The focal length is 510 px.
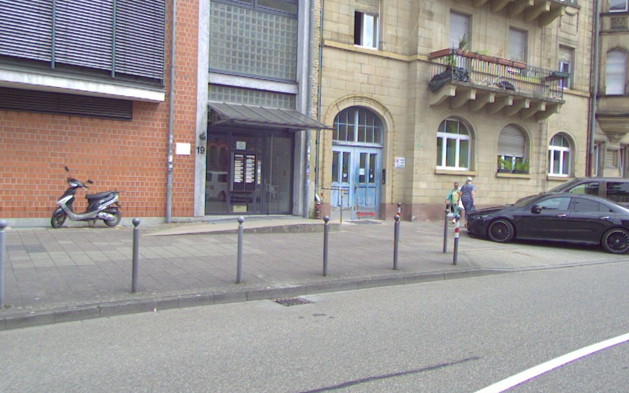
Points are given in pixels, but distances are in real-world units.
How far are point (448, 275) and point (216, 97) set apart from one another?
8320 millimetres

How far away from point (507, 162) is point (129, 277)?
57.7 feet

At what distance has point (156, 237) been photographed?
1071 centimetres

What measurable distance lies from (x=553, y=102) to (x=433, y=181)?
21.0ft

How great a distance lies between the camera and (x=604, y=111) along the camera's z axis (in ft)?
81.0

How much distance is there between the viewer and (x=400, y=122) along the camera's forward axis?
18123mm

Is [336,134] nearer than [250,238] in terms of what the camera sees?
No

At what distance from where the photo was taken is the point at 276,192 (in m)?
17.1

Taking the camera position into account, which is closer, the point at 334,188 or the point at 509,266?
the point at 509,266

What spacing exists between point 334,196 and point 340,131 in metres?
3.90

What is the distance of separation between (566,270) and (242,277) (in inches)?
259

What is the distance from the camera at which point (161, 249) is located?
9.27 metres

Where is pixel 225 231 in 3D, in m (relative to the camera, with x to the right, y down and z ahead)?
(-2.16, 0.81, 12.23)

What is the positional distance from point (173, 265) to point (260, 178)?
761 centimetres

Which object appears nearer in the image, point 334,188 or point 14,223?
point 14,223

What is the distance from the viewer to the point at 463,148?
20053mm

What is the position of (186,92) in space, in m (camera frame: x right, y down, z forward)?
(-3.46, -2.71, 13.61)

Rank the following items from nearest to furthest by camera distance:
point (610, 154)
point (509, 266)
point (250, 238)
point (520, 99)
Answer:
point (509, 266) → point (250, 238) → point (520, 99) → point (610, 154)

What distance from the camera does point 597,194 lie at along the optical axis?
47.6 ft

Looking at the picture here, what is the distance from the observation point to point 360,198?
1770cm

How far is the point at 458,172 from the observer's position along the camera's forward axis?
1932cm

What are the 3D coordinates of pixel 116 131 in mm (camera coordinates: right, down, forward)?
(-4990, -1580, 12599)

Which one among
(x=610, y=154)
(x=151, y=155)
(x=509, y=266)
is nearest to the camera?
(x=509, y=266)
